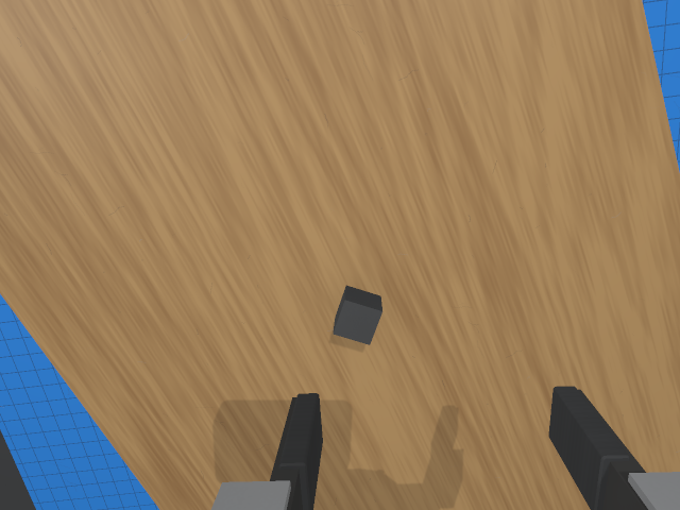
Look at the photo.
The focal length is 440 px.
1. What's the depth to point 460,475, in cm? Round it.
approx. 27 centimeters
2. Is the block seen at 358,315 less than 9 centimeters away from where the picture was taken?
no
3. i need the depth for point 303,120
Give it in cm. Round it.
approx. 21 centimeters
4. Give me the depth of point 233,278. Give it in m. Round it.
approx. 0.24 meters
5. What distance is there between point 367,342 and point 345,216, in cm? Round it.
approx. 7 centimeters
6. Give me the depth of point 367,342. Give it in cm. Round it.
approx. 22 centimeters
